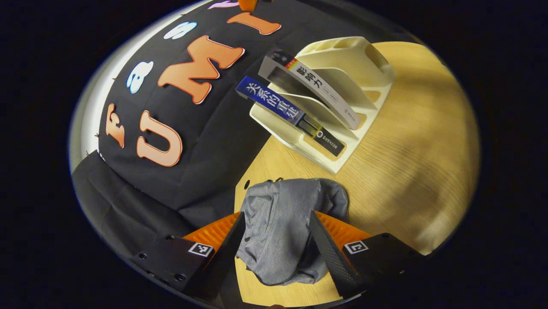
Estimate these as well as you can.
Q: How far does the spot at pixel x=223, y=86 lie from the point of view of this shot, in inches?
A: approx. 21.5 inches
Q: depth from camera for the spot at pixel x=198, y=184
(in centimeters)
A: approx. 75.3 centimeters
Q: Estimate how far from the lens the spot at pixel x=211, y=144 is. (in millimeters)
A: approx. 670 millimeters
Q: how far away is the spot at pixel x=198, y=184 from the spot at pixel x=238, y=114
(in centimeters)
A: approx. 53.9 centimeters
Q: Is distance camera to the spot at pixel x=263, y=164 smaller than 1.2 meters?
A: yep
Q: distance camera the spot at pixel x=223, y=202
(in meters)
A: approx. 0.874 meters
